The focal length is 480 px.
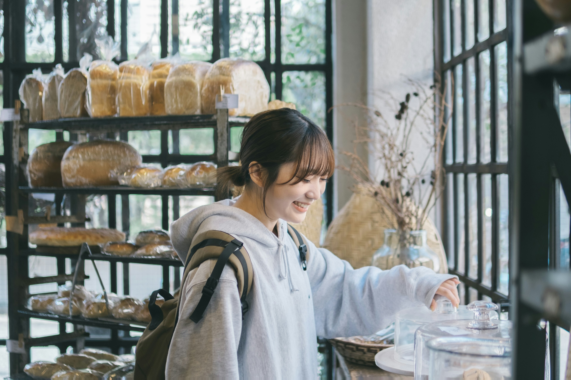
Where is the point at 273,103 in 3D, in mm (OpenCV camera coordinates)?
(-58, -406, 2230)

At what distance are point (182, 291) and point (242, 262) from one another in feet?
0.52

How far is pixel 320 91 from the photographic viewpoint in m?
3.01

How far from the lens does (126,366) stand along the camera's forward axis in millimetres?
2213

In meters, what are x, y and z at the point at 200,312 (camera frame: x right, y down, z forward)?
(-0.19, 0.27, 1.06)

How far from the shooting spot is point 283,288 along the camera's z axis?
126 centimetres

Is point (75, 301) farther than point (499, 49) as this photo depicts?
Yes

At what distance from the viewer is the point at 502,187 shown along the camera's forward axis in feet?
6.23

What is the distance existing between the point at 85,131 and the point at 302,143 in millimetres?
1691

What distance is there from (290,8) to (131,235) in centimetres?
177

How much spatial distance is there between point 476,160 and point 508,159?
1.30 ft

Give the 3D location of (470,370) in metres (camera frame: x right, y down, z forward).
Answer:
(0.33, 0.32, 0.84)

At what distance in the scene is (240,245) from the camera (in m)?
1.14

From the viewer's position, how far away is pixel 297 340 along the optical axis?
4.21 feet

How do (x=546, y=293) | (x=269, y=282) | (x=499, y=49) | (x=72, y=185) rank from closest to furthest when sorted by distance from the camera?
(x=546, y=293) < (x=269, y=282) < (x=499, y=49) < (x=72, y=185)

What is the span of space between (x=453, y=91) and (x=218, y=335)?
187cm

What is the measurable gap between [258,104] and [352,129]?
0.82 meters

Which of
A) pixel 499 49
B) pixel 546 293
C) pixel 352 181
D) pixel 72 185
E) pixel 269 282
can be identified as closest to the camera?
pixel 546 293

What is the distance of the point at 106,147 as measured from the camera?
238cm

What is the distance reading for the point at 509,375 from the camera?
0.84 metres

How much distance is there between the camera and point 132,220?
10.1ft

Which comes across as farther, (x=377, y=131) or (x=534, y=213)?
(x=377, y=131)
